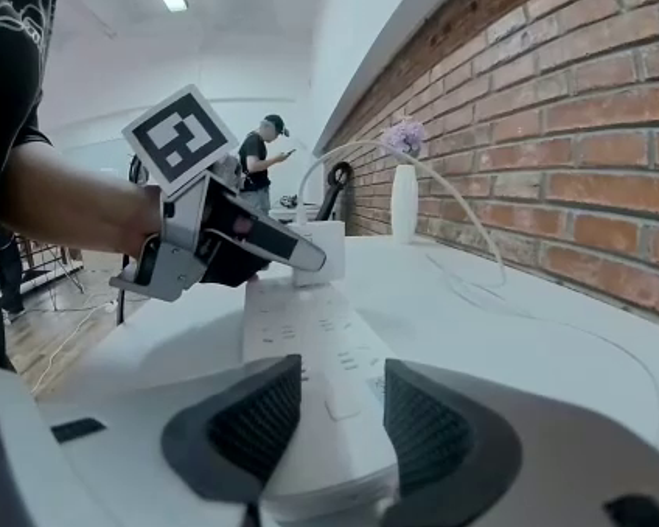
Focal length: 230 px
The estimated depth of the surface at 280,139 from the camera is 2.623 metres.
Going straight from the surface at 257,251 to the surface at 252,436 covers 0.142 metres.
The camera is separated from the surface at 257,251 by 0.192 metres.
